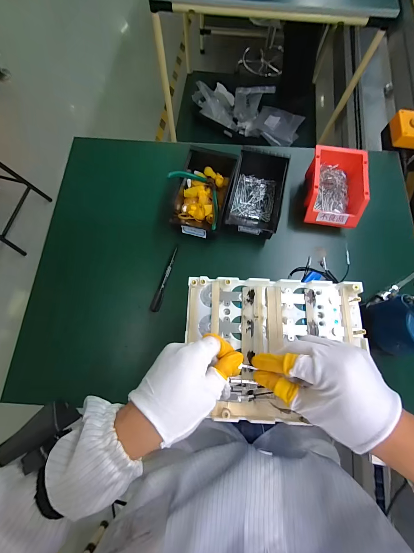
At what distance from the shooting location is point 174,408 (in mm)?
227

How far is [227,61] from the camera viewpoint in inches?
77.10

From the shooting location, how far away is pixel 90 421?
0.223 metres

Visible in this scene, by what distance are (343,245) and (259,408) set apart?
42.1cm

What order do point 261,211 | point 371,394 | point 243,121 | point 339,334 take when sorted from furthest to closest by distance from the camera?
point 243,121, point 261,211, point 339,334, point 371,394

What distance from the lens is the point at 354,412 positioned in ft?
0.702

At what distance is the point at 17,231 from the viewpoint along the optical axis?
1341 millimetres

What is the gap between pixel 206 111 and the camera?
1439mm

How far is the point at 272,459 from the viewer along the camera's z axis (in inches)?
12.13

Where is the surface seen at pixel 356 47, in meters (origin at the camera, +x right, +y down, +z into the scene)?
(0.780, -1.191, 1.272)

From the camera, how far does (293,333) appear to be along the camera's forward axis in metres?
0.322

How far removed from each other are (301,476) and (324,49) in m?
2.188

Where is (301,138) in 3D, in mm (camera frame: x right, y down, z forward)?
(651, -949, 1687)

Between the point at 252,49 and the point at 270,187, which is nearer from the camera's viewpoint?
the point at 270,187

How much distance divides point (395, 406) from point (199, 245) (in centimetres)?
41.1

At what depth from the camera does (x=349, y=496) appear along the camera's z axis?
0.946ft

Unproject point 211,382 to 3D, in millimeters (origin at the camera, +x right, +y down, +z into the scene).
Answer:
(5, 107, 246)

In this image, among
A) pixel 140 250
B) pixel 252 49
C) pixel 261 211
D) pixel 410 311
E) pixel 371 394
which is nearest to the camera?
pixel 371 394

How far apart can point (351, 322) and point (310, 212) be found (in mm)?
266

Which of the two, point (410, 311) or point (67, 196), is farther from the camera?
point (67, 196)

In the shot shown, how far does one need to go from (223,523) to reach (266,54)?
2.543m

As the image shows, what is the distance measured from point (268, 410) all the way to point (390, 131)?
74.8 cm
